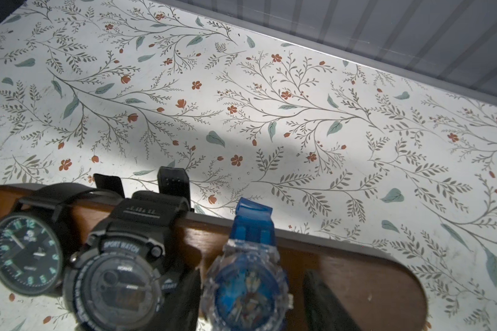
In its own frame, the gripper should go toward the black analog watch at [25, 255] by 11.1 cm to the left and 0.7 cm up.
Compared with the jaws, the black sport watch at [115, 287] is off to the left.
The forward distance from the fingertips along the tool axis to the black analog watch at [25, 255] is 0.7 cm.
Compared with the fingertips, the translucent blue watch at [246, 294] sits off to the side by 0.4 cm to the left.
